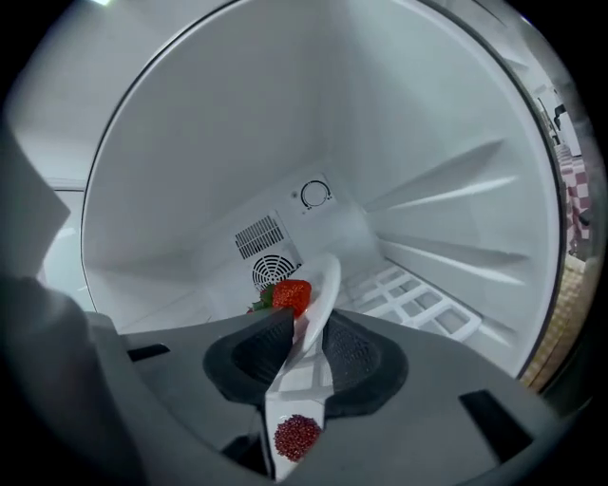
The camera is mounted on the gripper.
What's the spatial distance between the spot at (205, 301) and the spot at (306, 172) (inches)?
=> 12.7
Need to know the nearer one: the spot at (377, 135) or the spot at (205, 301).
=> spot at (377, 135)
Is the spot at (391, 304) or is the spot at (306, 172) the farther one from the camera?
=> spot at (306, 172)
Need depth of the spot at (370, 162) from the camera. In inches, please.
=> 4.3
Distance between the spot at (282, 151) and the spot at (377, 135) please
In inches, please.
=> 3.9
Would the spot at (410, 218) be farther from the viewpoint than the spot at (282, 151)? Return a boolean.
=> False
